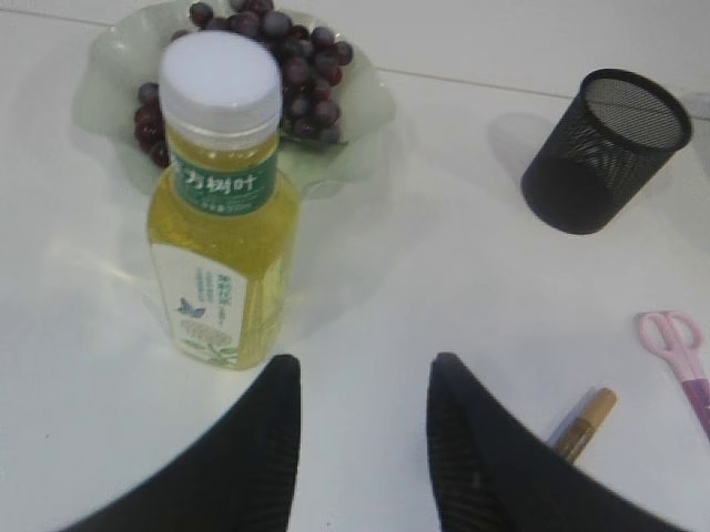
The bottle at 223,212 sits 21.7 centimeters from the camera.
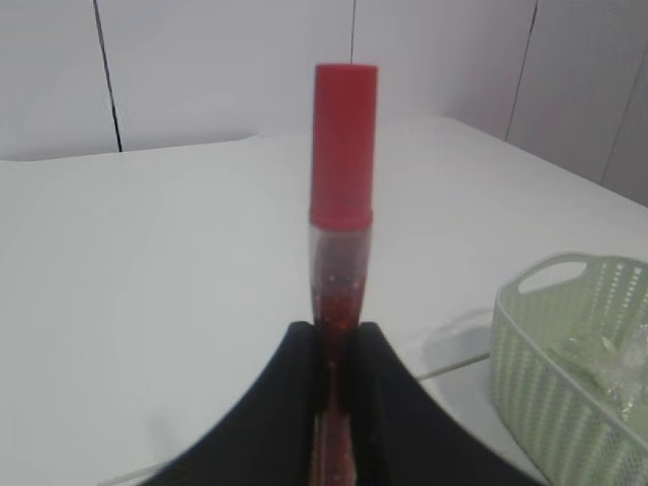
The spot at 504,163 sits 80.4 centimeters from the camera.
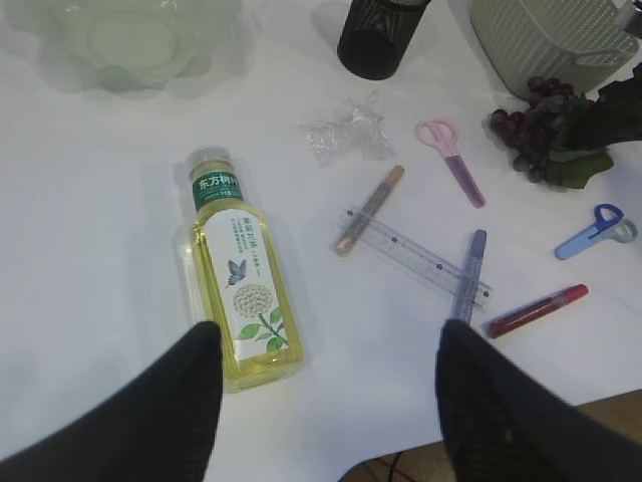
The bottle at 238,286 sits 36.1 centimeters from the camera.
